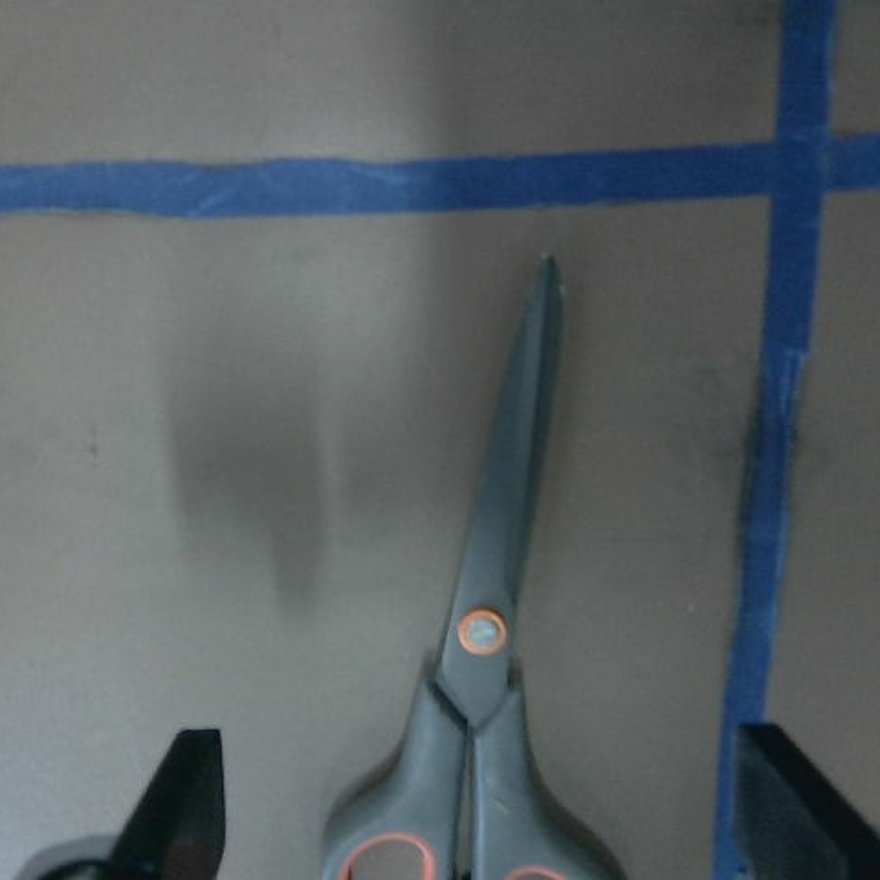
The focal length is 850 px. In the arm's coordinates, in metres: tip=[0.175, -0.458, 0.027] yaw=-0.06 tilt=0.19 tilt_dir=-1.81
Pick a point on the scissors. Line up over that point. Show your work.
Scissors: pixel (468, 706)
Spot straight below the gripper: (466, 653)
Gap right in the picture ~ 0.001 m
Gap up in the picture ~ -0.015 m
Picture right, in the arm's axes = (cos(yaw), sin(yaw)) = (cos(-0.06), sin(-0.06)) = (0.998, -0.060)
Picture up, in the arm's axes = (-sin(yaw), cos(yaw)) = (0.060, 0.998)
Move = gap right * picture right + gap up * picture up = 0.001 * (0.998, -0.060) + (-0.015) * (0.060, 0.998) = (0.000, -0.015) m
Target = tip + move = (0.175, -0.458) + (0.000, -0.015) = (0.175, -0.473) m
Length of the move = sqrt(0.000**2 + (-0.015)**2) = 0.015 m
Lined up before moving (within 0.02 m)? 0.015 < 0.02, so yes
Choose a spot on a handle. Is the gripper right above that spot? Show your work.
Handle: pixel (411, 807)
Spot straight below the gripper: (466, 653)
Gap right in the picture ~ -0.013 m
Gap up in the picture ~ -0.042 m
Picture right, in the arm's axes = (cos(yaw), sin(yaw)) = (cos(-0.06), sin(-0.06)) = (0.998, -0.060)
Picture up, in the arm's axes = (-sin(yaw), cos(yaw)) = (0.060, 0.998)
Move = gap right * picture right + gap up * picture up = -0.013 * (0.998, -0.060) + (-0.042) * (0.060, 0.998) = (-0.015, -0.041) m
Target = tip + move = (0.175, -0.458) + (-0.015, -0.041) = (0.160, -0.499) m
Length of the move = sqrt((-0.015)**2 + (-0.041)**2) = 0.044 m
Lined up (within 0.02 m)? 0.044 >= 0.02, so no
